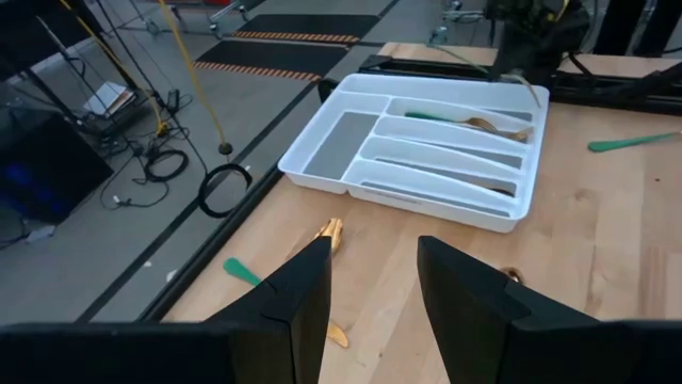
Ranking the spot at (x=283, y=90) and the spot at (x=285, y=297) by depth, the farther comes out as the spot at (x=283, y=90).
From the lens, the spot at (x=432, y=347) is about 15.5 inches away.
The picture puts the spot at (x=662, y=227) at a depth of 17.1 inches.
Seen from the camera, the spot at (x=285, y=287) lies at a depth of 2.8 inches.
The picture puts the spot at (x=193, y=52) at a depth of 134.1 inches.
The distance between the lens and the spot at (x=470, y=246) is 18.4 inches.
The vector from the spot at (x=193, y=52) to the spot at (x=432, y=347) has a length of 148.1 inches.
